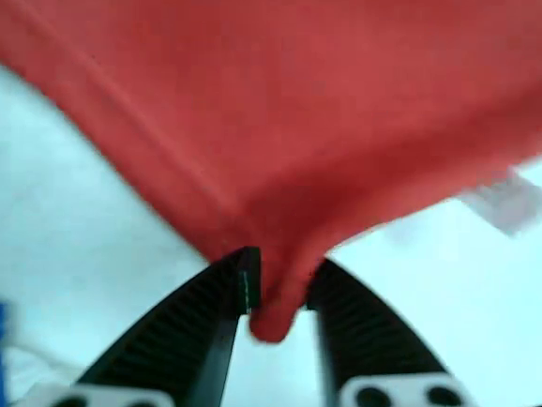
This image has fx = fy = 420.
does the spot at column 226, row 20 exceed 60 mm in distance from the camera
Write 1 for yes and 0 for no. 1
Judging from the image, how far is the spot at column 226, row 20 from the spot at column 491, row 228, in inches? Looks like 4.3 in.
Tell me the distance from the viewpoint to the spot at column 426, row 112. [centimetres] Roughly 12.9 cm from the viewpoint.
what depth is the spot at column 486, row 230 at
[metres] Around 0.143 m.
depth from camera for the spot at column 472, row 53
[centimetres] About 12.3 cm from the camera.
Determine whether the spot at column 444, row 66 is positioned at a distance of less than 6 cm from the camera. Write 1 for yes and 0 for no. 0
